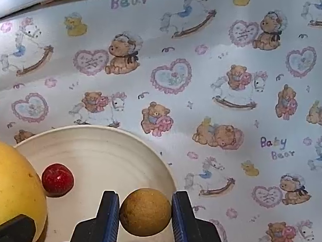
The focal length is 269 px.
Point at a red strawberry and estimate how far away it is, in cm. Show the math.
Location: (58, 179)
Edges: (52, 164), (63, 196)
Apparent span = √((63 − 52)² + (196 − 164)²) = 34 px
Actual span ≈ 2.8 cm
Distance = focal length × actual span / apparent span = 269 × 2.8 / 34 = 22.2 cm
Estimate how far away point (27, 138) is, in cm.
25.4
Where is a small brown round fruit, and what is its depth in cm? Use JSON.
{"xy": [145, 212], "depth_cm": 11.3}
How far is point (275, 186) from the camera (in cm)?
21.8
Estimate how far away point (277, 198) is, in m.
0.207
